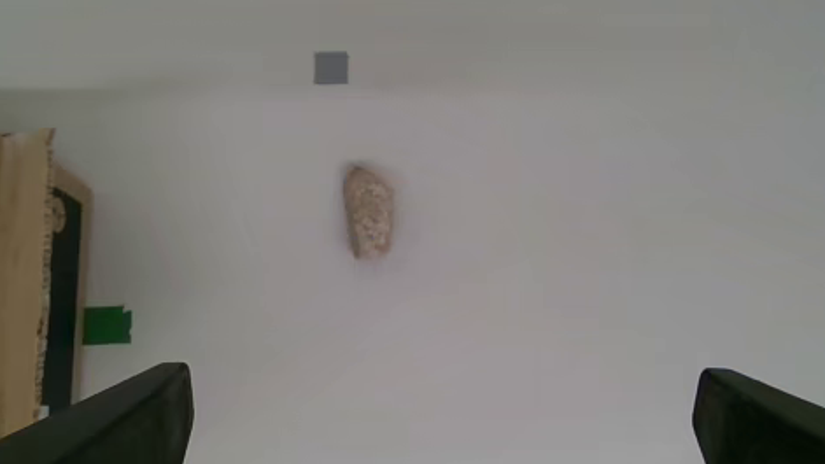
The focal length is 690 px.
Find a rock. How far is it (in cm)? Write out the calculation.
Pixel: (368, 196)
Opposite edges: (368, 170), (368, 258)
Size in pixels = 258 − 170 = 88 px
True size ≈ 6.2 cm
Depth = focal length × true size / size in pixels = 690 × 6.2 / 88 = 48.6 cm
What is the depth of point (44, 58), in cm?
48.9
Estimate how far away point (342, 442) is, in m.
0.462
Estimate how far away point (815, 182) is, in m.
0.511
